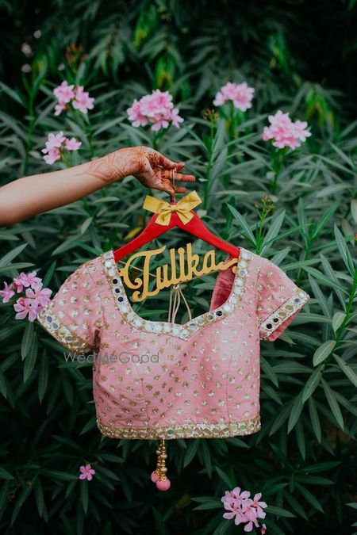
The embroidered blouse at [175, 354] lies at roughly 207cm from the camera.
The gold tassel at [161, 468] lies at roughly 214cm from the camera.
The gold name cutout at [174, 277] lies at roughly 206cm from the camera.
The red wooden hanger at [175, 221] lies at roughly 206cm from the camera.
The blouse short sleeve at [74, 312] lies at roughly 206cm from the camera.
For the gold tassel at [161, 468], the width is 4cm.
